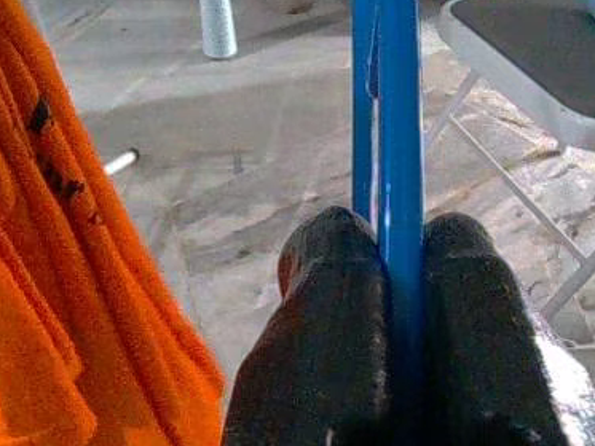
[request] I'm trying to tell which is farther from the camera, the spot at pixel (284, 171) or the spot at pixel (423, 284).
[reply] the spot at pixel (284, 171)
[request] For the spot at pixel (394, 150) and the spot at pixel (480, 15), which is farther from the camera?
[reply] the spot at pixel (480, 15)
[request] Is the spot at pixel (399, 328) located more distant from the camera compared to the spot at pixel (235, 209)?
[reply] no
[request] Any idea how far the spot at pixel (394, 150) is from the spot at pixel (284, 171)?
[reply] roughly 116.7 cm
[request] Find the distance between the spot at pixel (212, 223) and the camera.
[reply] roughly 114.0 cm
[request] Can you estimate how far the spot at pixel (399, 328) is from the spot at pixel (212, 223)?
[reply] roughly 107.8 cm
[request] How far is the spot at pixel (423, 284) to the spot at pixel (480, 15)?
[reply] roughly 89.6 cm
